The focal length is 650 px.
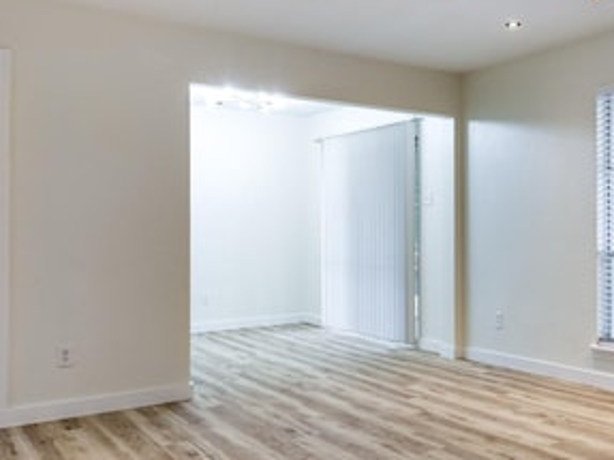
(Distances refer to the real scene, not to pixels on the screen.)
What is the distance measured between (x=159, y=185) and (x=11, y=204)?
2.87 ft

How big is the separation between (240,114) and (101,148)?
3.62 m

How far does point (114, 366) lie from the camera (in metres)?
4.73

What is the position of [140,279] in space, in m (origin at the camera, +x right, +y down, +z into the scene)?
(-1.09, 0.34, 4.81)

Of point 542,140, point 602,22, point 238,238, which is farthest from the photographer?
point 238,238

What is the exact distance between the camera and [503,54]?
5289mm

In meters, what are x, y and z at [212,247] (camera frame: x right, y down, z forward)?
(-1.03, 0.20, 8.08)

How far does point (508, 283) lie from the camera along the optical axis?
5469 mm

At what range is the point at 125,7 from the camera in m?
4.65

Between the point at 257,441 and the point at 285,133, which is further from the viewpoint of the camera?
the point at 285,133

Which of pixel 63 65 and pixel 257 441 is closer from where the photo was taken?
pixel 257 441

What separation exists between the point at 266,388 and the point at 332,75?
253cm

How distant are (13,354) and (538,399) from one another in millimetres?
3383

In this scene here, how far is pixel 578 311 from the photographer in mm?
4765

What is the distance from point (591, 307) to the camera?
466 cm

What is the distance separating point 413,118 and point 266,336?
2.94m

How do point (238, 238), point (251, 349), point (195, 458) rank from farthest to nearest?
point (238, 238) > point (251, 349) > point (195, 458)

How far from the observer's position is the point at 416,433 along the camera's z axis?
12.3ft

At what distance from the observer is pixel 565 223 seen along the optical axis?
4.88 m

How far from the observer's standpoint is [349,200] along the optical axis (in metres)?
7.56

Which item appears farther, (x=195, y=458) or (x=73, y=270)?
(x=73, y=270)

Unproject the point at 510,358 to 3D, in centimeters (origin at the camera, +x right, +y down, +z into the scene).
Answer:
(176, 112, 543)

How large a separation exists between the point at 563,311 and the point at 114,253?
10.9 ft
